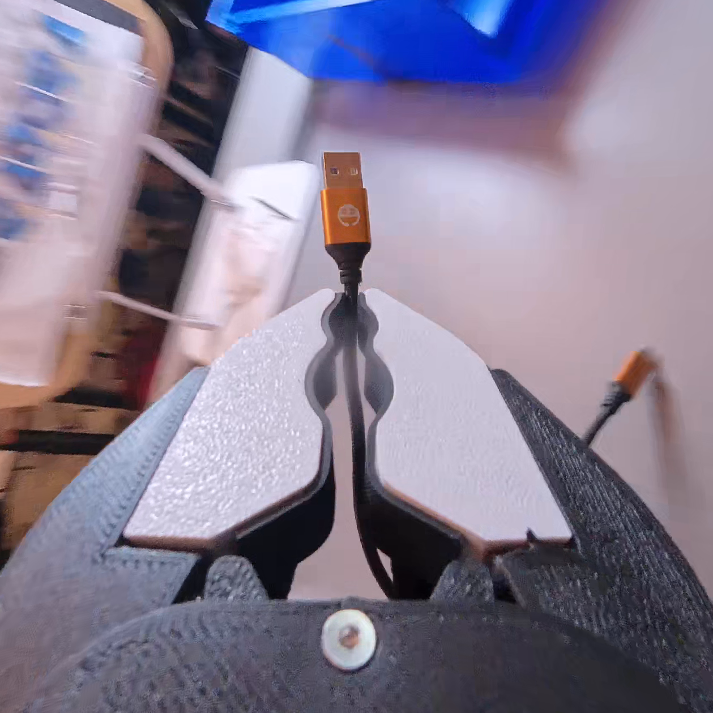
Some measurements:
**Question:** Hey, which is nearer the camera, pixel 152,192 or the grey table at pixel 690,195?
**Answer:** The grey table at pixel 690,195

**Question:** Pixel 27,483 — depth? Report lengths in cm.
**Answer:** 318.4 centimeters

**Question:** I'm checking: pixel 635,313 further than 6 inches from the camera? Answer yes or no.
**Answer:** Yes

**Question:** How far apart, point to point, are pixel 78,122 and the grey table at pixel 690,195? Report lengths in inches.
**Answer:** 15.7 inches

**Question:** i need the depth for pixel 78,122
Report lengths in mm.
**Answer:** 329 millimeters

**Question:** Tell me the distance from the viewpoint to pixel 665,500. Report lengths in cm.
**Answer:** 20.2 centimeters

